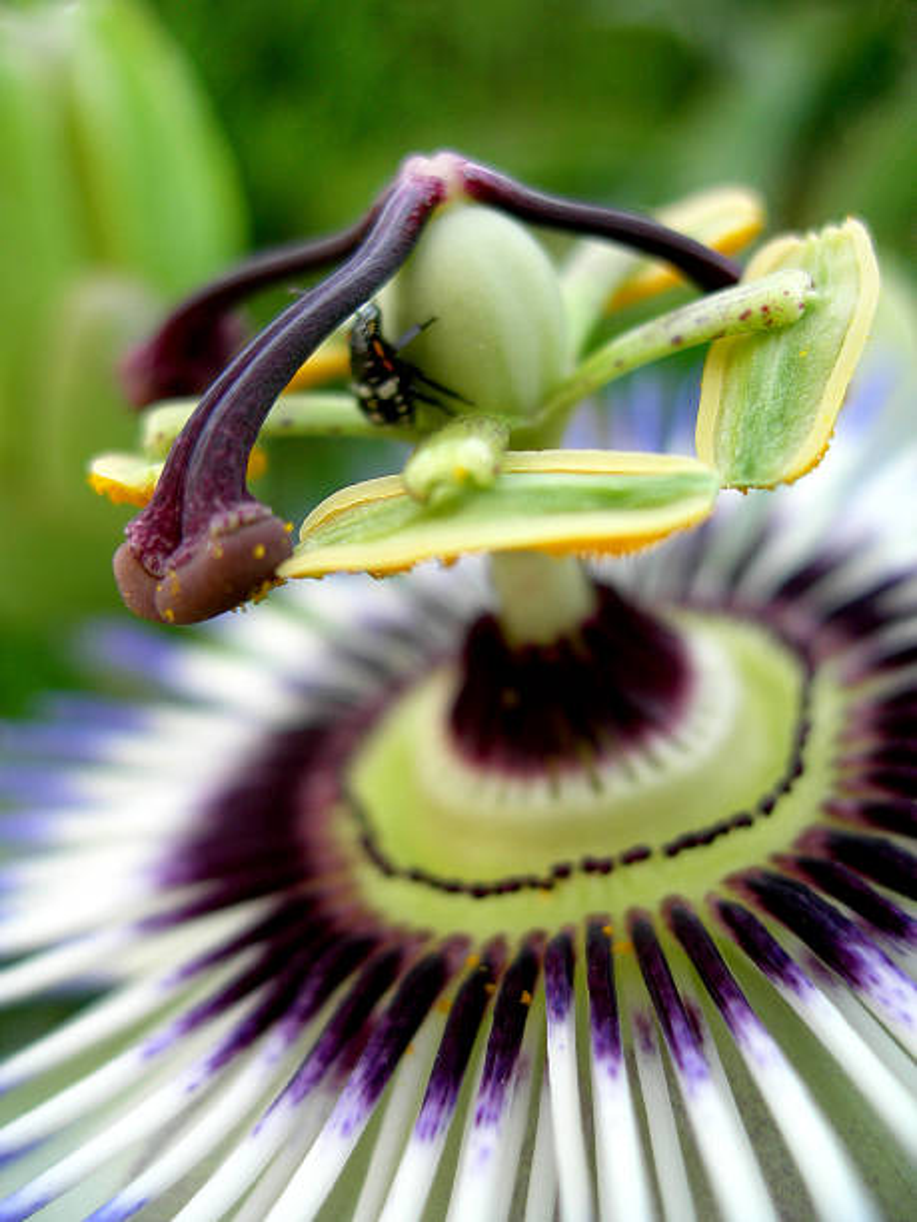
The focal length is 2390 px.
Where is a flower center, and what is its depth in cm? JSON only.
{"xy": [590, 775], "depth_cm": 7.9}
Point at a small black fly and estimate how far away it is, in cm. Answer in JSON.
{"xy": [390, 372], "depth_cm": 7.2}
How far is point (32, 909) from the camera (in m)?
0.09
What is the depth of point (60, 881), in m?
0.09
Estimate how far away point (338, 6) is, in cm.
11.1
